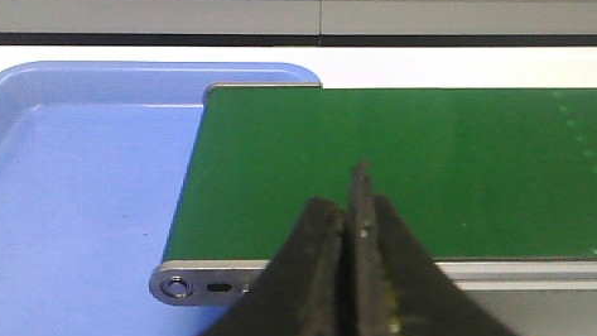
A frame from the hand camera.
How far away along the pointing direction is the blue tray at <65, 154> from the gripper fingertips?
31.9 centimeters
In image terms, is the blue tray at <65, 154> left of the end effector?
yes
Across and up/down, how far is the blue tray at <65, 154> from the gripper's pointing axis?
left: 20.0 centimeters, down: 12.7 centimeters
